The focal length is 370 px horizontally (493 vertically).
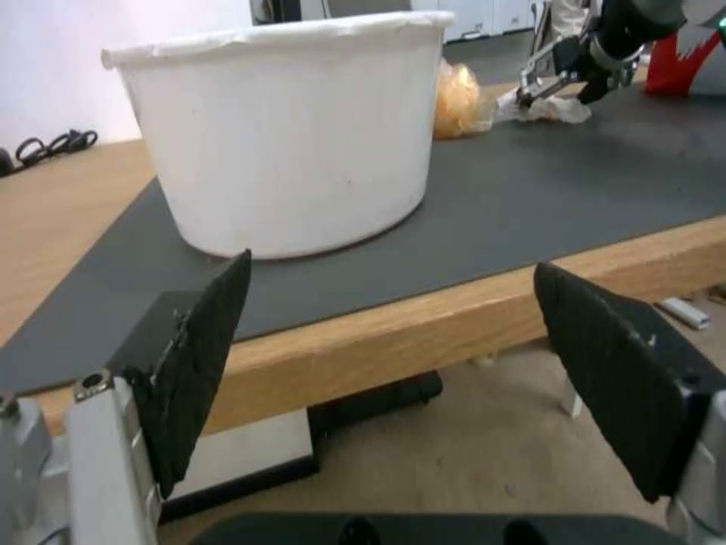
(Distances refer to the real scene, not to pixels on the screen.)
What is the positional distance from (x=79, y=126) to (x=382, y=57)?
73.7 centimetres

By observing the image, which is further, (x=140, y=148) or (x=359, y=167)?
(x=140, y=148)

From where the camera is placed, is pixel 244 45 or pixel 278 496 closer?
pixel 244 45

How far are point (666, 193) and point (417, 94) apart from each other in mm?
188

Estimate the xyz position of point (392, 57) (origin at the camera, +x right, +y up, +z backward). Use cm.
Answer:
(1.6, 8.4, -19.0)

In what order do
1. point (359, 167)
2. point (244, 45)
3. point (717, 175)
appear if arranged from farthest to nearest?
point (717, 175), point (359, 167), point (244, 45)

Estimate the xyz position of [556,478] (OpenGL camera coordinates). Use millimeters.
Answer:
(535, -421, -998)

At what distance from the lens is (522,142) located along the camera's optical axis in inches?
15.25

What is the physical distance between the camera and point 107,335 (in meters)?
0.185

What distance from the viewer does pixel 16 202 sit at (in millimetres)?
405

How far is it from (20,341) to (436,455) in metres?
1.048

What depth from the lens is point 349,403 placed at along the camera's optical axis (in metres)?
1.197

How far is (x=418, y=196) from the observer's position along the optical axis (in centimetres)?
26.0

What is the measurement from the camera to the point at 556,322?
111mm

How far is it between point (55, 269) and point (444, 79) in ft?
1.256

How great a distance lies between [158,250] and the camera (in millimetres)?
260

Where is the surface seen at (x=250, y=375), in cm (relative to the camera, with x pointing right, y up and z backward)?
(-5.2, -3.5, -17.0)

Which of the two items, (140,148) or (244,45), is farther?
(140,148)

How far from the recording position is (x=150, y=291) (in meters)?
0.216

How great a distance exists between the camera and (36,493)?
0.071 m

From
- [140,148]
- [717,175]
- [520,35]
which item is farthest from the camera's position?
[520,35]

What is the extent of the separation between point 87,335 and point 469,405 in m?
1.173

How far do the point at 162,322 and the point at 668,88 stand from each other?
677 mm
